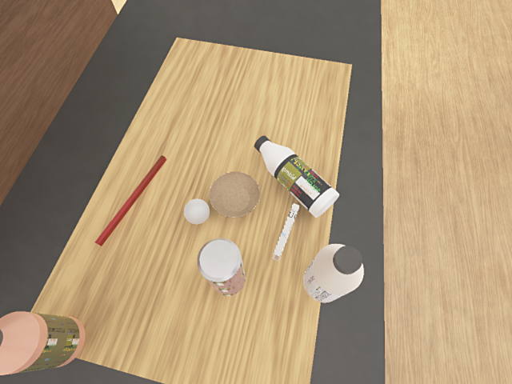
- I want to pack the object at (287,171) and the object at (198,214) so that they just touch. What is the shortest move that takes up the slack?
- around 4.9 inches
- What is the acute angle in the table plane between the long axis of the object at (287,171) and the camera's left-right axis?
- around 50°
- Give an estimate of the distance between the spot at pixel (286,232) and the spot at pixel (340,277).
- around 5.5 inches
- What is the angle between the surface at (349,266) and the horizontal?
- around 0°
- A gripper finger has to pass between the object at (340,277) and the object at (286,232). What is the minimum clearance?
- around 1.8 inches
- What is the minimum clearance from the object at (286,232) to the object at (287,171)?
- around 0.3 inches
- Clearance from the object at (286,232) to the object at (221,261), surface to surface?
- around 2.0 inches
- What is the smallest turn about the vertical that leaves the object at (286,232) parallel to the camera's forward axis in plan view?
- around 24°
